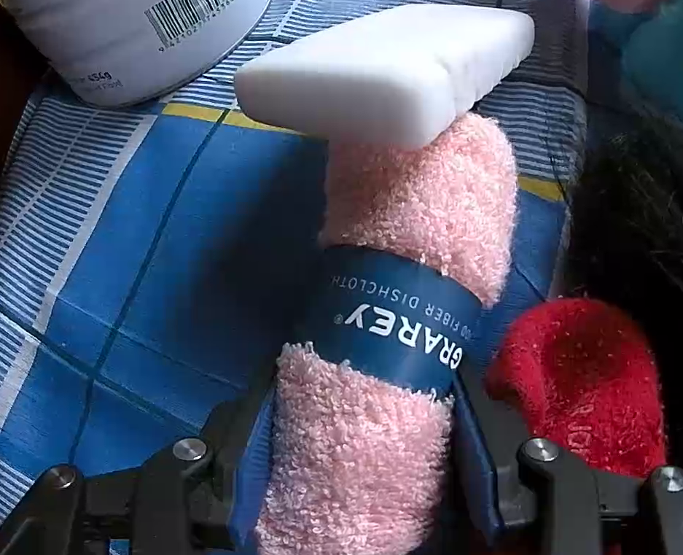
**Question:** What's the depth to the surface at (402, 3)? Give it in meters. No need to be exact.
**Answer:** Roughly 0.17 m.

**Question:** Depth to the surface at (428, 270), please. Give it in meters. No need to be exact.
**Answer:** Roughly 0.10 m.

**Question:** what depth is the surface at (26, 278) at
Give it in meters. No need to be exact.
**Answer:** Roughly 0.15 m.

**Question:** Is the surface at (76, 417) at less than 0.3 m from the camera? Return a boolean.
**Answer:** True

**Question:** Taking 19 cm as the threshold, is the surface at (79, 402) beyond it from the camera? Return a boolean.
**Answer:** False

